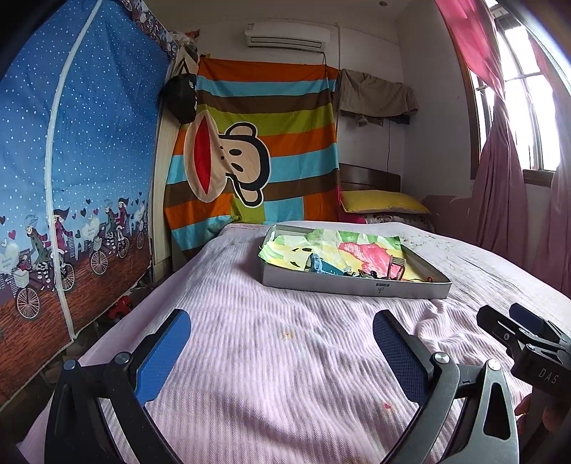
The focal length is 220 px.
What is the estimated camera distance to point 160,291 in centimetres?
46.3

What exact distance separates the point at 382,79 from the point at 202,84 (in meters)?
1.64

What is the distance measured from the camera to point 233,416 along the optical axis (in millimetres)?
107

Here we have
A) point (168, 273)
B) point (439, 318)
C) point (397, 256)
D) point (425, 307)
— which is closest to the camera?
point (439, 318)

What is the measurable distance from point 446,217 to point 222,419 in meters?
1.68

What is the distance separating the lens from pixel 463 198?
1052 millimetres

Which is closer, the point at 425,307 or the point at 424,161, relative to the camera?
the point at 425,307

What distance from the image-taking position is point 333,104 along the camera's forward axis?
1.60 m

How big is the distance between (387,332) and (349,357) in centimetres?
11.4

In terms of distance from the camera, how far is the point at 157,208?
4.036ft

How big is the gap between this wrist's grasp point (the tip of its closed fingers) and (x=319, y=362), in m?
0.09

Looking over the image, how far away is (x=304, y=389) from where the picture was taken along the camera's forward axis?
141 millimetres

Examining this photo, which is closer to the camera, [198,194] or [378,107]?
[198,194]

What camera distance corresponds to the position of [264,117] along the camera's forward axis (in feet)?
5.10

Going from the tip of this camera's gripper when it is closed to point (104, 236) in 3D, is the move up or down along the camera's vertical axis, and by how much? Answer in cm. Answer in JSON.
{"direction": "up", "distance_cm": 8.4}

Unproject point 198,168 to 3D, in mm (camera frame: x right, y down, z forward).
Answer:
(-557, -541, 1332)

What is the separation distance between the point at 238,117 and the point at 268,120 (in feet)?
0.81

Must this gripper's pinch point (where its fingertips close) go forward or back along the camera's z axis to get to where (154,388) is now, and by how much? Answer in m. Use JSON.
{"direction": "back", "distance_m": 0.068}

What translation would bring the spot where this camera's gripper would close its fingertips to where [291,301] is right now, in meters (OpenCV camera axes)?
(0.013, 0.033, 0.150)

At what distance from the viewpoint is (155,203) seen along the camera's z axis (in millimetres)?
1196

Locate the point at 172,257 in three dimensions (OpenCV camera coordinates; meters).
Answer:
(-0.789, 0.062, 1.448)

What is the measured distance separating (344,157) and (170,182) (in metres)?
1.41

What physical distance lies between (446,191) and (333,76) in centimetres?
141.0

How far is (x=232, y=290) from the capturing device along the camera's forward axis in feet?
0.88

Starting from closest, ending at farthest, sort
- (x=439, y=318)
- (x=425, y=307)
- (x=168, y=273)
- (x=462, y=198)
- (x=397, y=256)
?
(x=439, y=318)
(x=425, y=307)
(x=397, y=256)
(x=462, y=198)
(x=168, y=273)

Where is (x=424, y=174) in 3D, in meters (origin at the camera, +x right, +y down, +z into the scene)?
(1.196, -0.629, 1.486)
